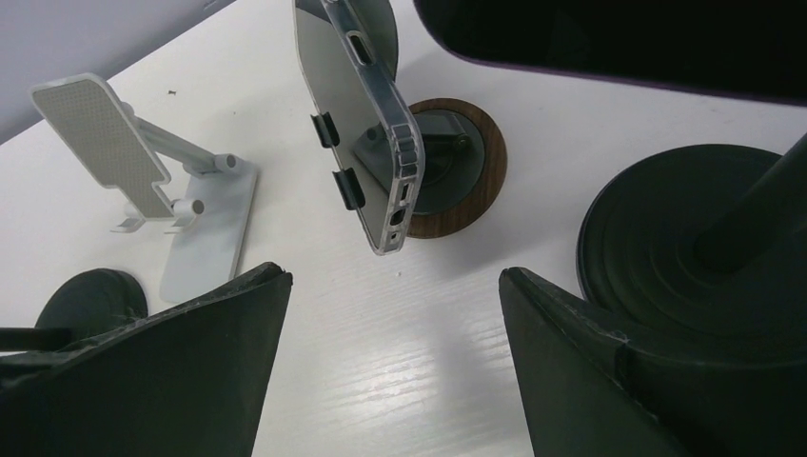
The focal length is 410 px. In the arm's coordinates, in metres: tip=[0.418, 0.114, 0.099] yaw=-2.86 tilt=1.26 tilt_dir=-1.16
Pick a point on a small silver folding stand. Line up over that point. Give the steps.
Small silver folding stand: at (113, 140)
Going straight down, the gripper lands at: (455, 313)
Offset right in the picture ≈ -0.169 m
Offset up in the picture ≈ 0.091 m
Picture right, in the arm's axes = (cos(yaw), sin(yaw)) = (cos(-2.86), sin(-2.86)) = (-0.961, -0.278)
Picture up, in the arm's axes = (-sin(yaw), cos(yaw)) = (0.278, -0.961)
Move = offset right * picture right + offset up * picture up = -0.169 * (-0.961, -0.278) + 0.091 * (0.278, -0.961) = (0.188, -0.040) m
Target = tip + move = (0.418, 0.114) + (0.188, -0.040) = (0.606, 0.074) m
Length of the move = sqrt(0.188^2 + (-0.040)^2) = 0.192 m
Lined up before moving (within 0.02 m)? 0.192 >= 0.02, so no
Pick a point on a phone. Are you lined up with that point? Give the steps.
Phone: at (374, 133)
Going straight down, the gripper lands at: (455, 313)
Offset right in the picture ≈ 0.001 m
Offset up in the picture ≈ 0.048 m
Picture right, in the arm's axes = (cos(yaw), sin(yaw)) = (cos(-2.86), sin(-2.86)) = (-0.961, -0.278)
Picture up, in the arm's axes = (-sin(yaw), cos(yaw)) = (0.278, -0.961)
Move = offset right * picture right + offset up * picture up = 0.001 * (-0.961, -0.278) + 0.048 * (0.278, -0.961) = (0.012, -0.046) m
Target = tip + move = (0.418, 0.114) + (0.012, -0.046) = (0.430, 0.068) m
Length of the move = sqrt(0.012^2 + (-0.046)^2) = 0.048 m
Lined up (within 0.02 m)? 0.048 >= 0.02, so no
